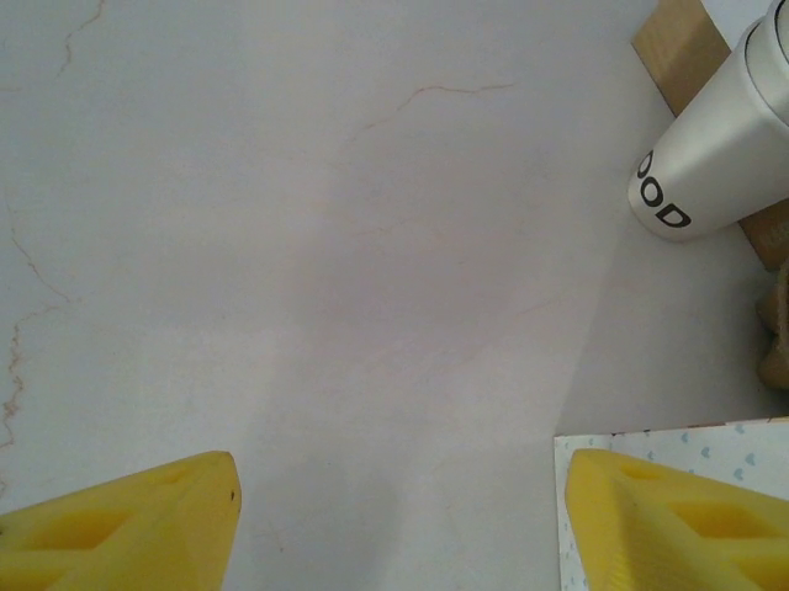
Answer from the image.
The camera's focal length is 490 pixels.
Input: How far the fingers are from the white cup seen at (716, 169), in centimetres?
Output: Straight-line range from the fingertips to the white cup seen at (716, 169): 25.3 centimetres.
